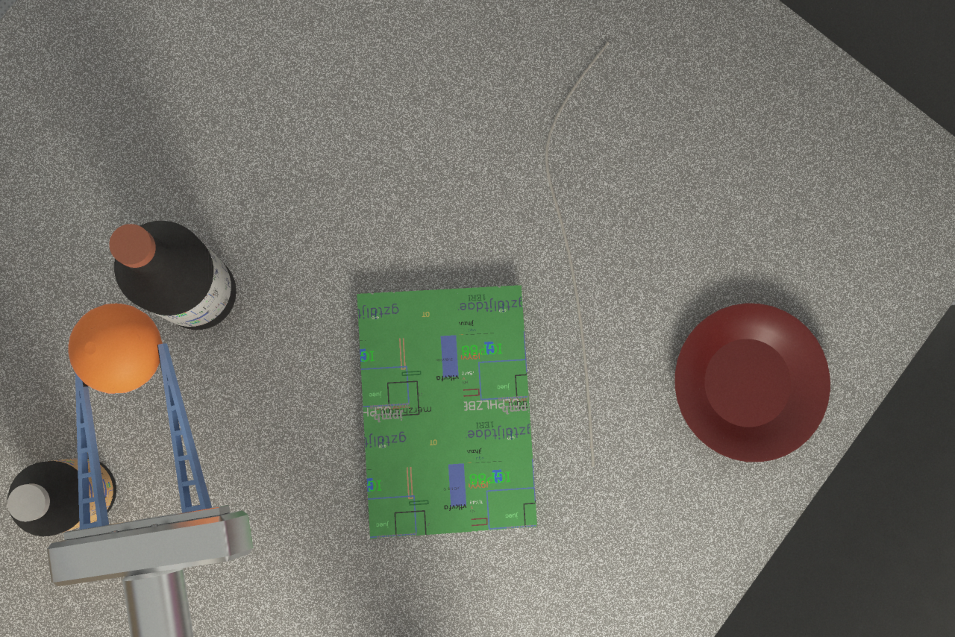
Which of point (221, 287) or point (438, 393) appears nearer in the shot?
point (221, 287)

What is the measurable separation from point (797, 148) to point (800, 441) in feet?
0.997

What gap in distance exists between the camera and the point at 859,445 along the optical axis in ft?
5.227

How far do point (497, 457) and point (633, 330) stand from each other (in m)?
0.190

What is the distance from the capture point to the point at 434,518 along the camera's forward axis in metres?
1.126

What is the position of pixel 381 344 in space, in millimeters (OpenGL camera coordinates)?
(-94, -25, -1137)

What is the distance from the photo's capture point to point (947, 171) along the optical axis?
3.993 ft

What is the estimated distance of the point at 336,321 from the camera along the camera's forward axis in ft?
3.786

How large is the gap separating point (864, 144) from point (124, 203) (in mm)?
759

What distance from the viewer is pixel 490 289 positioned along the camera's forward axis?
115.1 cm

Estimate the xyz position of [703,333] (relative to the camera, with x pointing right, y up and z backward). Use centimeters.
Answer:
(22.7, -1.5, -116.5)

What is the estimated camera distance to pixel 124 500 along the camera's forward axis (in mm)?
1122

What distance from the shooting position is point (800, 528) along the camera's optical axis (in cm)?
157.4

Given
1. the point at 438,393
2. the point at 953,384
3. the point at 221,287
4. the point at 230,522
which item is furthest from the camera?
the point at 953,384

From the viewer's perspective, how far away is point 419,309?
3.751ft

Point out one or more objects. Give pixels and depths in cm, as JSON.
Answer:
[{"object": "book", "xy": [446, 411], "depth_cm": 113.6}, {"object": "bottle", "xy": [172, 274], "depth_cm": 92.2}]

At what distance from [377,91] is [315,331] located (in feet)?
0.827

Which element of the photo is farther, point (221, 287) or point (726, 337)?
point (726, 337)
